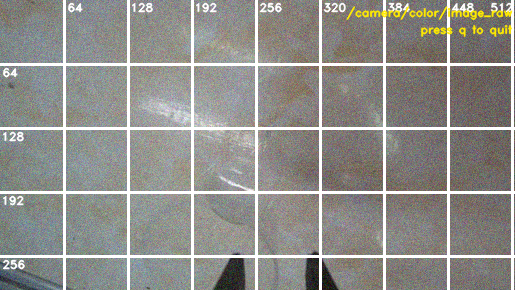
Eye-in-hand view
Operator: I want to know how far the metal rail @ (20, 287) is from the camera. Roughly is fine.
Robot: About 8 in.
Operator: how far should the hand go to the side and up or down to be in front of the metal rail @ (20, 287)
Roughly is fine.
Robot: 8 in to the left and 4 in down, roughly.
